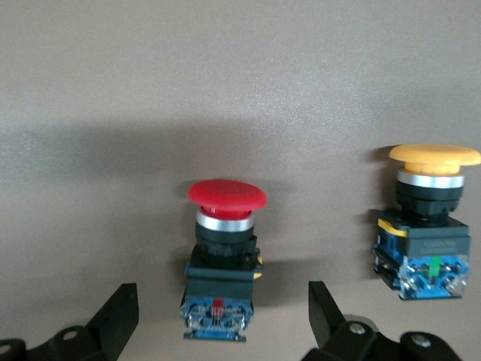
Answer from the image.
Am I supposed to move up or down in my camera frame to point at the red-capped button at pixel [222, 198]?
Answer:
up
Estimate depth: the red-capped button at pixel [222, 198].
Answer:
0.132 metres
